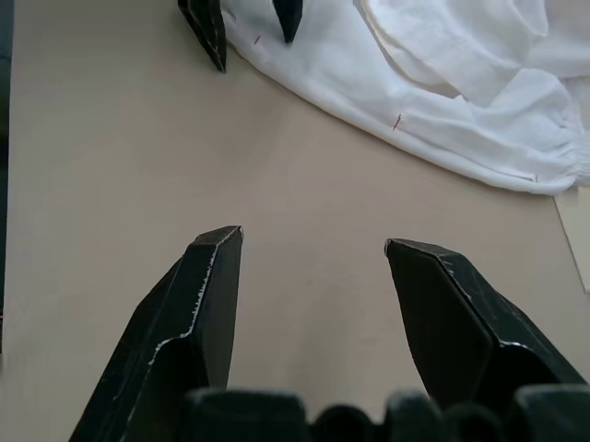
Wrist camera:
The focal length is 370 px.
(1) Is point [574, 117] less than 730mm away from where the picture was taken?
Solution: Yes
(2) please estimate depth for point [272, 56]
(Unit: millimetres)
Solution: ~242mm
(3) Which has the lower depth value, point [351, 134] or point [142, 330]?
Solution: Point [142, 330]
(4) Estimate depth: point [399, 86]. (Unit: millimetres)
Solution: ~254mm
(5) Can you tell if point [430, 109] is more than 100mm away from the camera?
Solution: Yes
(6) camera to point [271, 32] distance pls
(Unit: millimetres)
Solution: ~244mm
